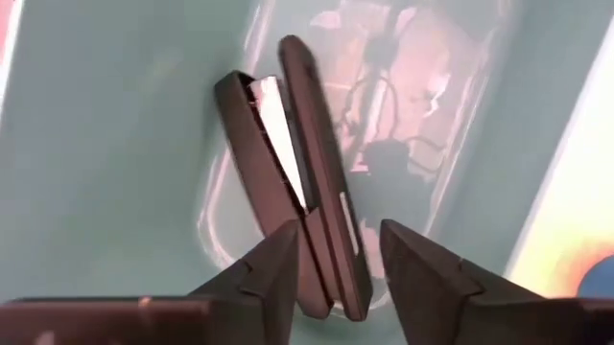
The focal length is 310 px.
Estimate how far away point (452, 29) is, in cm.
17.8
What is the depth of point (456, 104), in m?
0.179
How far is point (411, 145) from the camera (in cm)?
18.6
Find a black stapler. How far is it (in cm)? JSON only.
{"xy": [333, 277], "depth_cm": 16.7}
